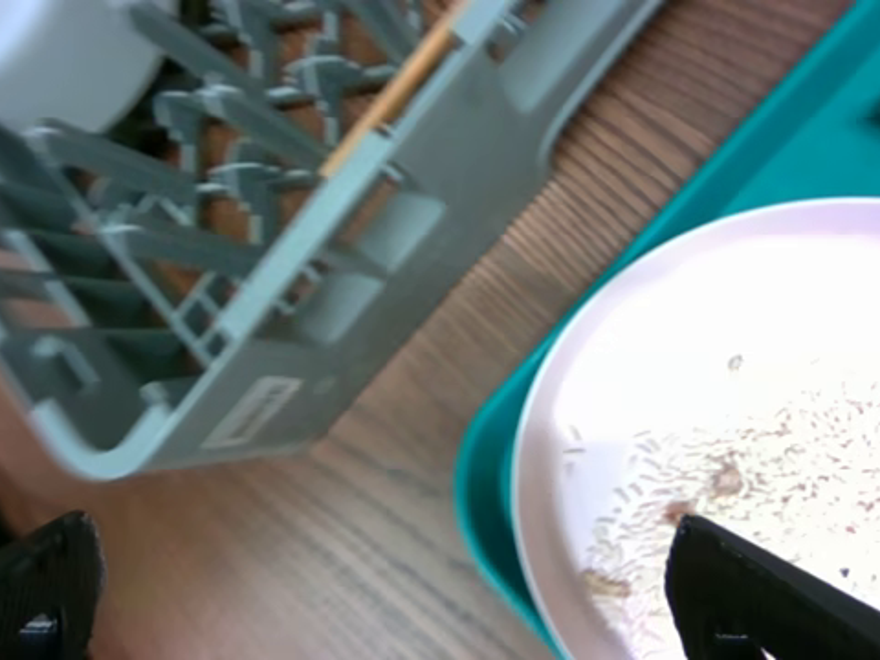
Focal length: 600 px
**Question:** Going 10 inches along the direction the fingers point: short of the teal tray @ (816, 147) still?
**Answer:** No

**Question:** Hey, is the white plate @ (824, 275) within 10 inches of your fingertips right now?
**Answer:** Yes

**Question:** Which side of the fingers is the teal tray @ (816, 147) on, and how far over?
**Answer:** Right: 0.145 meters

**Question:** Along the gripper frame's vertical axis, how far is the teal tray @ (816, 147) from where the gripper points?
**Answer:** Up: 0.044 meters

